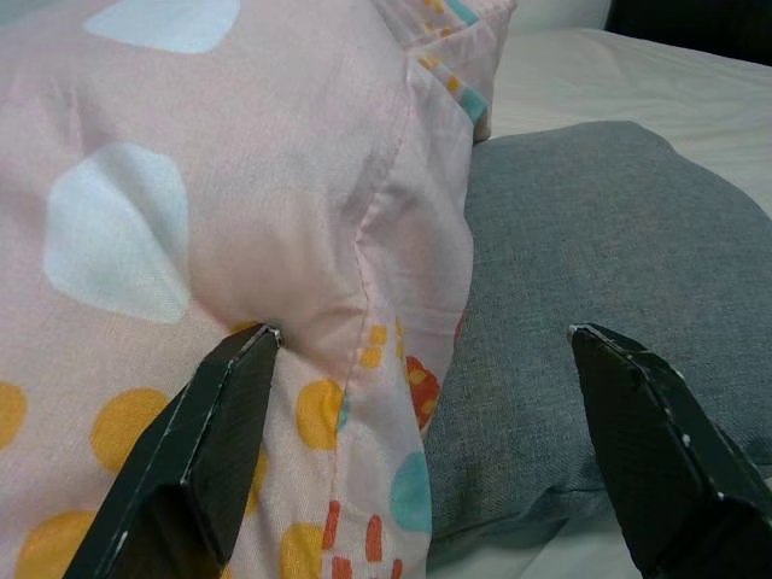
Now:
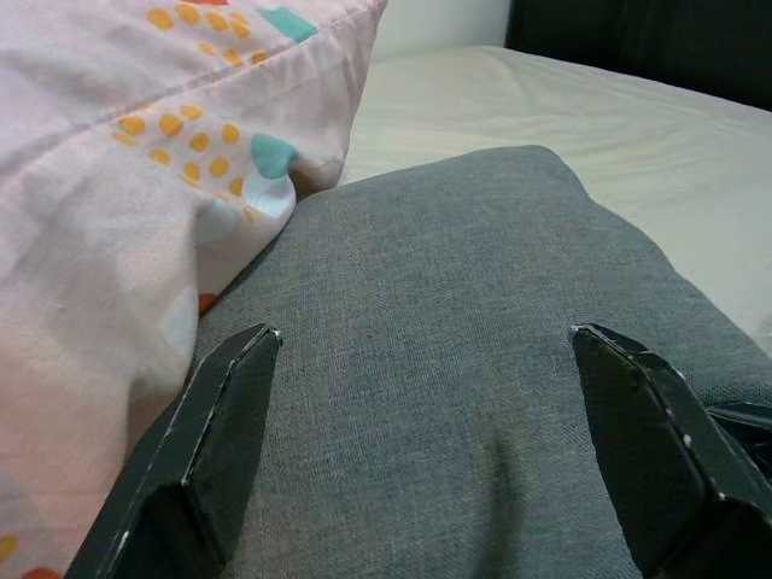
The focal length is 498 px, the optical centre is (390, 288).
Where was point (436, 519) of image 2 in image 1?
hidden
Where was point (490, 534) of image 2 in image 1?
hidden
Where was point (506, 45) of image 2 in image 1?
[606, 28]
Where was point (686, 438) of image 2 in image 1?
on the gripper
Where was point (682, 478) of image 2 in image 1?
on the gripper
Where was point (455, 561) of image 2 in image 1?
hidden
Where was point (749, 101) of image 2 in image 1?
out of view
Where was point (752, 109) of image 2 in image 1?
out of view
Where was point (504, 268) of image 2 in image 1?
[662, 219]
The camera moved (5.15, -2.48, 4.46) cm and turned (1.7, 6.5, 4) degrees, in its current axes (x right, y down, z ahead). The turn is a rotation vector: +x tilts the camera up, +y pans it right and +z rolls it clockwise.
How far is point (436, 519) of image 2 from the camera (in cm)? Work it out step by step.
In image 1: hidden, so can't triangulate
Estimated depth ≈ 14.1 cm
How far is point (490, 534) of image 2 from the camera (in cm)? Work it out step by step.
In image 1: hidden, so can't triangulate
Estimated depth ≈ 14.3 cm
